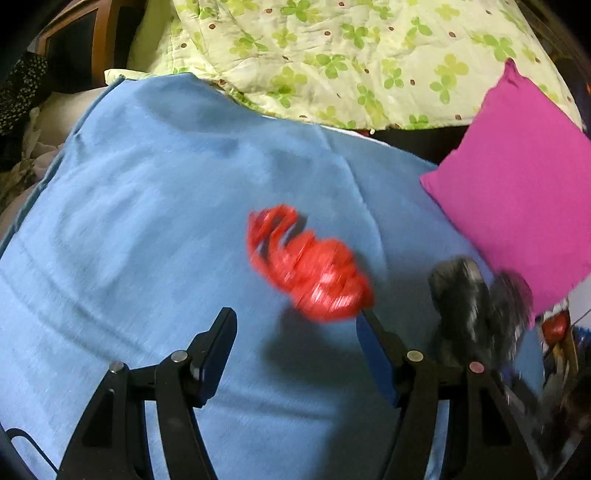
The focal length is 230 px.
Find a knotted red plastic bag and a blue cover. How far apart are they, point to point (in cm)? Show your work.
Knotted red plastic bag: at (318, 274), depth ≈ 15.6 cm
Blue cover: at (126, 259), depth ≈ 16.4 cm
Difference in the image plane ≈ 16.9 cm
Depth difference = 16.4 - 15.6 = 0.8 cm
Distance = √(difference in the image plane² + depth difference²) = √(16.9² + 0.8²) = 16.9 cm
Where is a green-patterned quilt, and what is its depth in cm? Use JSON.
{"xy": [345, 64], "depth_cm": 49.4}
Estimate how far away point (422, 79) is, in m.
0.42
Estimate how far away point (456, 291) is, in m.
0.14
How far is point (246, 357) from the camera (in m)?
0.15
